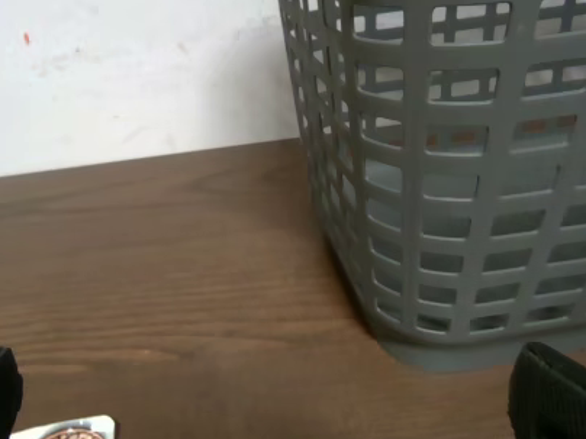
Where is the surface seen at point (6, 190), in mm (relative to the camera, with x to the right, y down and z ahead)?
(-356, -36, 547)

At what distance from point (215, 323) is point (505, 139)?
235mm

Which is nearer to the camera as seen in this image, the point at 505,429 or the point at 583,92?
the point at 505,429

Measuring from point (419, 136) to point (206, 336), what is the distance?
214 millimetres

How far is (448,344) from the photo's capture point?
28.5 cm

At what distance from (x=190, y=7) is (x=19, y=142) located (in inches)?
10.94

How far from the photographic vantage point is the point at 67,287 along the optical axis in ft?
1.27

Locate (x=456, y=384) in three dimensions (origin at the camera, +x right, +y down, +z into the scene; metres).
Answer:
(0.098, 0.100, 0.299)

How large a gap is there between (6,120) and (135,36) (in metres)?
0.20

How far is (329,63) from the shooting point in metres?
0.23

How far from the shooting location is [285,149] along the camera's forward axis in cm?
60.1

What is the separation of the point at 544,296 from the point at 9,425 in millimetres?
258

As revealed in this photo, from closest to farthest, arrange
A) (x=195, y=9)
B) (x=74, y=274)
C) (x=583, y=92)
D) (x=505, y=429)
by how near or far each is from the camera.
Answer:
(x=505, y=429)
(x=583, y=92)
(x=74, y=274)
(x=195, y=9)

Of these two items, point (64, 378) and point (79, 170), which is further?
point (79, 170)

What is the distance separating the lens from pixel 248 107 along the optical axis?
0.60 metres

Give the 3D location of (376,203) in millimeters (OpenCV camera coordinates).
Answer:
(42, -8, 249)

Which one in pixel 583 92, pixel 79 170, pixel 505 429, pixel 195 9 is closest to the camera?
pixel 505 429

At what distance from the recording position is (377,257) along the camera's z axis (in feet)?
0.85

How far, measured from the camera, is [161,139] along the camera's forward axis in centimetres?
59.9

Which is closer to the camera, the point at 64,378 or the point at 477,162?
the point at 477,162

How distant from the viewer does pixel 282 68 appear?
57.8 cm

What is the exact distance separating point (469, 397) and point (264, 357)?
0.415ft

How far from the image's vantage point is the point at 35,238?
45.2cm
